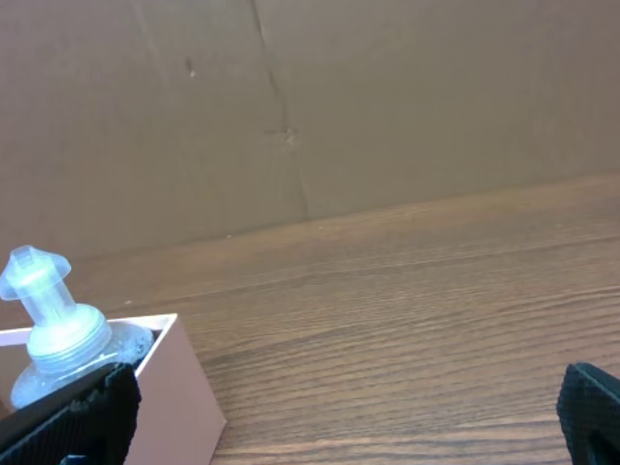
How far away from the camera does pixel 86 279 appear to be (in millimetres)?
647

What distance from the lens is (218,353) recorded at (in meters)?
0.424

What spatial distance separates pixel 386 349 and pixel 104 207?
0.490 meters

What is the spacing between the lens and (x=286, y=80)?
56.2 cm

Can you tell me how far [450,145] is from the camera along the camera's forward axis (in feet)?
1.887

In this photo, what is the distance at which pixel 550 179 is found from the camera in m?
0.579

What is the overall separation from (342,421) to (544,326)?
0.591 feet

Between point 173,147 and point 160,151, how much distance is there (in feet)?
0.063

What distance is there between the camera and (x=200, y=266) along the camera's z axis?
603mm

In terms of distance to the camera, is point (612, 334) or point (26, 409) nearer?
point (26, 409)

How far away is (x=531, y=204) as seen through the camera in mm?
534

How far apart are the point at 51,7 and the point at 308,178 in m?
0.375

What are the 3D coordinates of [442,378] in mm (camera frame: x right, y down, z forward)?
(101, 110, 330)

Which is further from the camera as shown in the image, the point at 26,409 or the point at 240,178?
the point at 240,178

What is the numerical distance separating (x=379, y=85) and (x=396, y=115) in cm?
4.4

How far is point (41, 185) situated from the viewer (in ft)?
2.180

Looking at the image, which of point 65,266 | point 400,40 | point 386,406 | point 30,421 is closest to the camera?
point 30,421

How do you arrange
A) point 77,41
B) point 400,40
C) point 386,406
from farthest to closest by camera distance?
point 77,41 → point 400,40 → point 386,406

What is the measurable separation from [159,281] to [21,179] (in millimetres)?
271

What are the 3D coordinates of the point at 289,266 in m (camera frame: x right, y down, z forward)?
(-0.024, 0.041, 0.545)

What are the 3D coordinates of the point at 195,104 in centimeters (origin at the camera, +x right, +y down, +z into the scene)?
(-14.9, -16.7, 58.9)

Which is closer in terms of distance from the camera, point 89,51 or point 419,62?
point 419,62

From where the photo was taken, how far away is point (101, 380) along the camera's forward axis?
8.7cm
